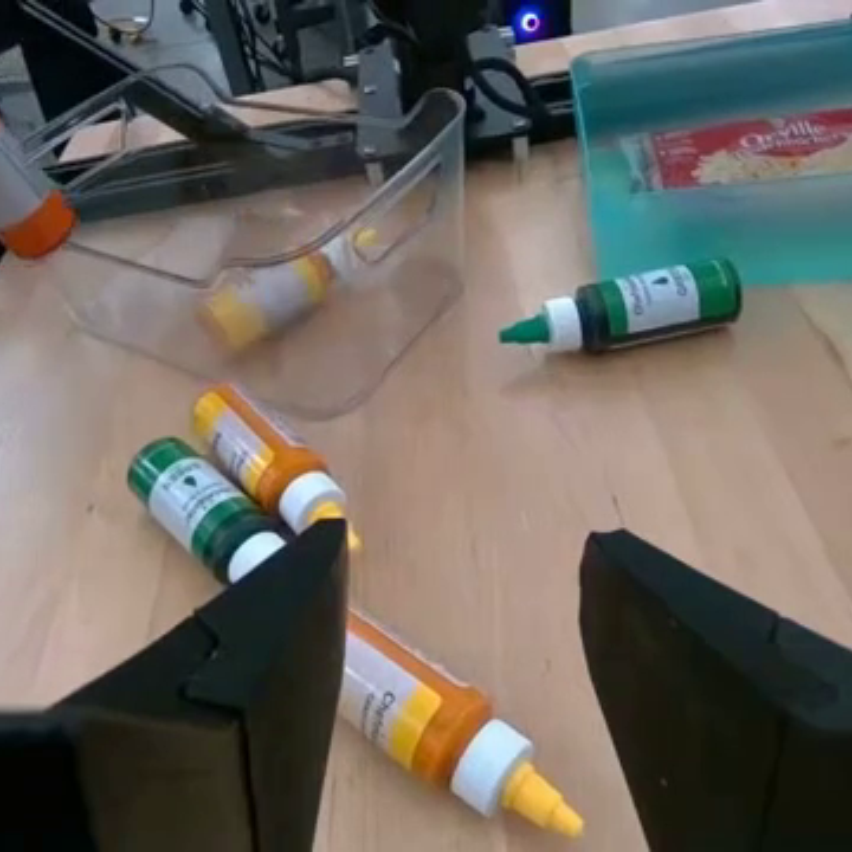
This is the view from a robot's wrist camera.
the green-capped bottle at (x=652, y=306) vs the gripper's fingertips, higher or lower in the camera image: higher
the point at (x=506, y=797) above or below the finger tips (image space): below
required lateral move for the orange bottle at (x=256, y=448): left
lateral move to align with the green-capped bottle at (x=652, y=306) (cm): right by 11.3
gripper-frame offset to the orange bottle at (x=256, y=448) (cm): left by 7.6, down by 7.8 and forward by 22.6
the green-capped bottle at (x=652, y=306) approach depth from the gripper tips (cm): 27.8
